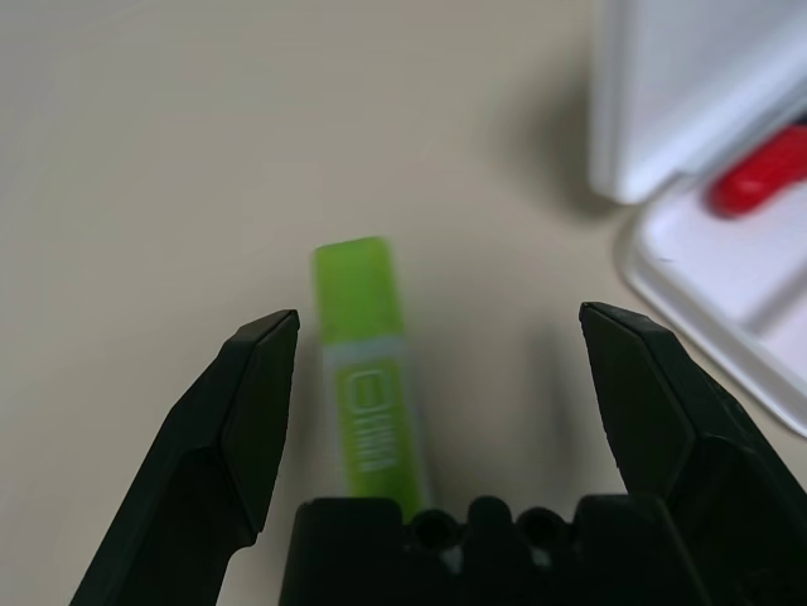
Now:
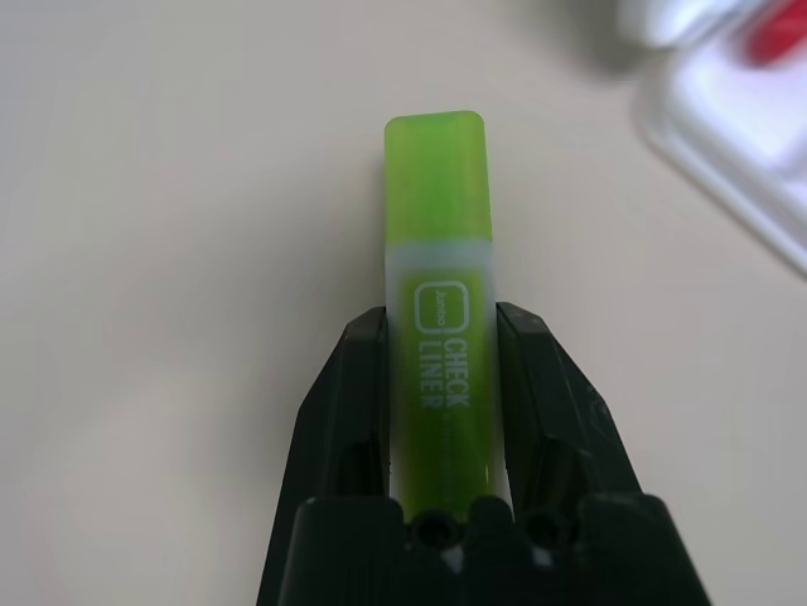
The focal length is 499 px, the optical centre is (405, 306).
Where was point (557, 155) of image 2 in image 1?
[537, 295]
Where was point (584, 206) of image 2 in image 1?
[561, 345]
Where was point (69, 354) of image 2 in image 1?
[62, 463]
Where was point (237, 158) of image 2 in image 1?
[240, 283]
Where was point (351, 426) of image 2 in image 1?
on the gripper
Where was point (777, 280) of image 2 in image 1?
hidden
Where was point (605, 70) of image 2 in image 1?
[584, 216]
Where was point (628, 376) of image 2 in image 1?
hidden
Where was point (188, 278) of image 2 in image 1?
[182, 395]
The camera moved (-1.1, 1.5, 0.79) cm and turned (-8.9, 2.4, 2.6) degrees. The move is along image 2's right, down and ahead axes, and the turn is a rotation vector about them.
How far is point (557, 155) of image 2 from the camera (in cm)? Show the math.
In image 1: (537, 295)
Lens distortion: small
Without the rotation = (537, 295) rotated by (8.9, -2.4, -2.6) degrees = (514, 211)
Disparity in y = 211 − 155 = 56 px
Pixels from centre = 211 − 306 = -95 px
Depth = (focal length × move down − pixels from centre × move ahead) ÷ disparity = (499 × 1.5 − (-95) × 0.79) ÷ 56 = (748.5 − (-75.05)) ÷ 56 = 823.55 ÷ 56 = 14.7 cm
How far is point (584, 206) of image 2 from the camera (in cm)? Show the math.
In image 1: (561, 345)
Lens distortion: small
Without the rotation = (561, 345) rotated by (8.9, -2.4, -2.6) degrees = (538, 261)
Disparity in y = 261 − 206 = 55 px
Pixels from centre = 261 − 306 = -45 px
Depth = (focal length × move down − pixels from centre × move ahead) ÷ disparity = (499 × 1.5 − (-45) × 0.79) ÷ 55 = (748.5 − (-35.55)) ÷ 55 = 784.05 ÷ 55 = 14.3 cm
